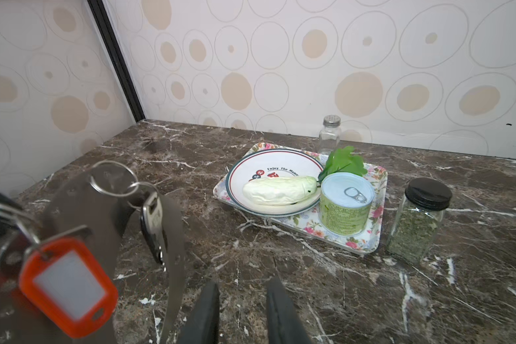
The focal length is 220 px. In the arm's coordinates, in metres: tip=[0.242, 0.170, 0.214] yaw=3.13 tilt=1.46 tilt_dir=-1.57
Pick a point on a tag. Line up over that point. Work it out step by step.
Tag: pixel (68, 287)
Going straight down, the gripper lands: below the image
Gap right in the image ≈ -0.066 m
Gap up in the image ≈ -0.005 m, ignoring height (the point only appears above the landing spot because of the viewpoint)
Image right, in the arm's axes = (cos(yaw), sin(yaw)) = (cos(3.13), sin(3.13)) = (-1.000, 0.012)
Image up, in the arm's axes = (-sin(yaw), cos(yaw)) = (-0.012, -1.000)
Move = gap right * image right + gap up * image up = -0.066 * (-1.000, 0.012) + (-0.005) * (-0.012, -1.000) = (0.066, 0.004) m
New position = tip + move = (0.242, 0.170) + (0.066, 0.004) = (0.308, 0.174) m
Distance to move = sqrt(0.066^2 + 0.004^2) = 0.066 m
Lined up before moving (within 0.02 m)? 0.066 >= 0.02, so no
